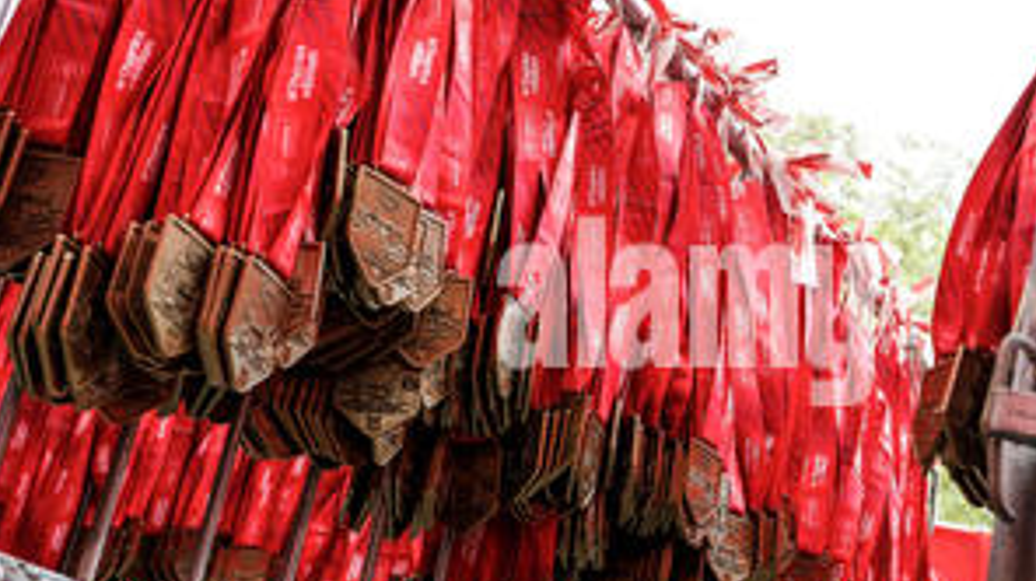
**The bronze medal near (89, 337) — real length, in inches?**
3.4 in

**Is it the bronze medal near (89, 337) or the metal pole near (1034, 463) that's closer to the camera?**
The metal pole

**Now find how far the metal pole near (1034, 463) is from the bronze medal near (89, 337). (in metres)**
0.513 m

